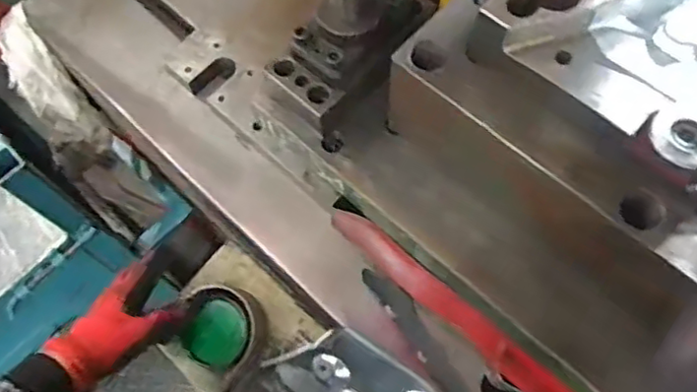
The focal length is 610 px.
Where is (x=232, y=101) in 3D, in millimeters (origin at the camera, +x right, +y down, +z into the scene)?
(-133, -108, 699)

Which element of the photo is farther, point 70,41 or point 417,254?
point 70,41

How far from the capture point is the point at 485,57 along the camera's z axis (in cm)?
44.6

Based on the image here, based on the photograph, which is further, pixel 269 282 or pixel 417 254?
pixel 269 282

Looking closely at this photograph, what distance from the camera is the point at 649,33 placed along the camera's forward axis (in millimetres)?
412

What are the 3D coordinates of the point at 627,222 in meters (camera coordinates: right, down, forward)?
(0.181, 0.017, 0.400)

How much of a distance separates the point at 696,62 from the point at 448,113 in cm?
17.3

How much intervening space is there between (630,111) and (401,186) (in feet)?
0.621

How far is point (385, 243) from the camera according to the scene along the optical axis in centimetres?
55.7

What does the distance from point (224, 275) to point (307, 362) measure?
132mm

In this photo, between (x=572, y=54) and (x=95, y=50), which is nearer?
(x=572, y=54)

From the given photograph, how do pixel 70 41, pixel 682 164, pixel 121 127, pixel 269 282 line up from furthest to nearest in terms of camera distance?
pixel 121 127 → pixel 70 41 → pixel 269 282 → pixel 682 164

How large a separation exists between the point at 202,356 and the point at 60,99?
45.1cm

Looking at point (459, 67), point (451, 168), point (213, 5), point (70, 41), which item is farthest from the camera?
point (213, 5)

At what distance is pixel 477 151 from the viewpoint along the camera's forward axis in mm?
487

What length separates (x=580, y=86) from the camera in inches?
15.87

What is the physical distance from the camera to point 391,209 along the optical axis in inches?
20.49

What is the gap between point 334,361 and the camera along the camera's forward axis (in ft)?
1.965

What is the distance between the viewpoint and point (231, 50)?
712mm

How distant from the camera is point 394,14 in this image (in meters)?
0.517

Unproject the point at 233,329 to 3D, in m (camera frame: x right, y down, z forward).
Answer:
(-0.116, 0.134, 0.622)

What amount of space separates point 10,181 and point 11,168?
0.053 feet

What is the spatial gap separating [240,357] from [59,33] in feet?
1.527
